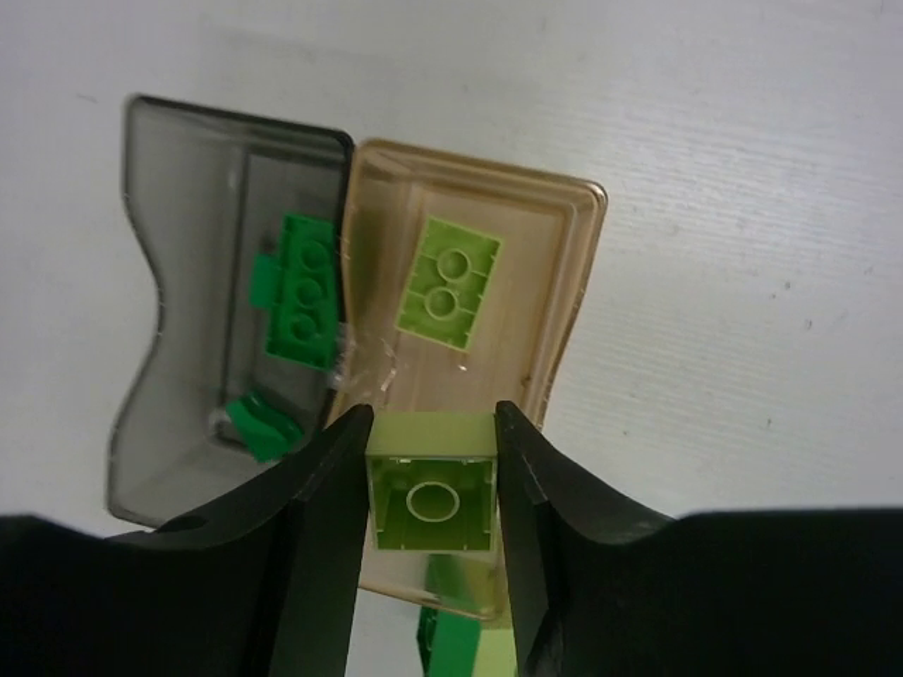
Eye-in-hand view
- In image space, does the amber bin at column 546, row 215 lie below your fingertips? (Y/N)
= N
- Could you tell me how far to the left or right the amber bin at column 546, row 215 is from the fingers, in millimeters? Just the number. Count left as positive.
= -44
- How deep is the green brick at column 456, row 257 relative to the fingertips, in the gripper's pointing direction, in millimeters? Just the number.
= 86
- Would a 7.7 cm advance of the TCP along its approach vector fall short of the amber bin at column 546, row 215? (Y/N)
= Y
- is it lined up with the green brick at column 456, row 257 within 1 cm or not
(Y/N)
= N
